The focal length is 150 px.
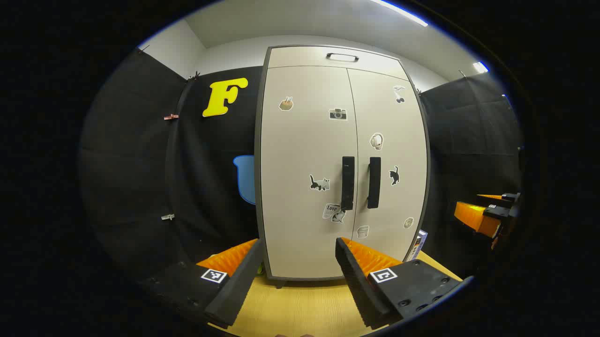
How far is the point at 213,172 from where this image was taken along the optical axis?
74.2cm

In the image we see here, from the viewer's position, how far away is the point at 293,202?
1.233 feet

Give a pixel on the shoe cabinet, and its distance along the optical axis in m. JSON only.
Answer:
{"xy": [328, 163], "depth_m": 0.368}

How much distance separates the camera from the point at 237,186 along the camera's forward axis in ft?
2.490

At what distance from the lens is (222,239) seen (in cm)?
76.7

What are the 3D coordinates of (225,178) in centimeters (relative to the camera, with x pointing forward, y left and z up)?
(75.2, 40.4, -4.8)

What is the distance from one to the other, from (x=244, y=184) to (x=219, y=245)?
1.716 feet

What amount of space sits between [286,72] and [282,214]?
0.471 metres

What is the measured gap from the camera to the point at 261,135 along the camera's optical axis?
36.8 cm

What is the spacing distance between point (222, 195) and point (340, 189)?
664 millimetres

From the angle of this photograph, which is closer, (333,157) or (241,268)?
(241,268)

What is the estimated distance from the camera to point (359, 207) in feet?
1.199

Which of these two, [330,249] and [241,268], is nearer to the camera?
[241,268]

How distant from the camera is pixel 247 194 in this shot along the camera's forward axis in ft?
2.503

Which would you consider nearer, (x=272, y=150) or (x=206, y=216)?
(x=272, y=150)

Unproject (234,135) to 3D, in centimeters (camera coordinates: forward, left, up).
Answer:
(74.5, 35.0, 21.6)

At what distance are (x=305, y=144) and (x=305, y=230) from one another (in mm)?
258

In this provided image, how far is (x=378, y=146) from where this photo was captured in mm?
360
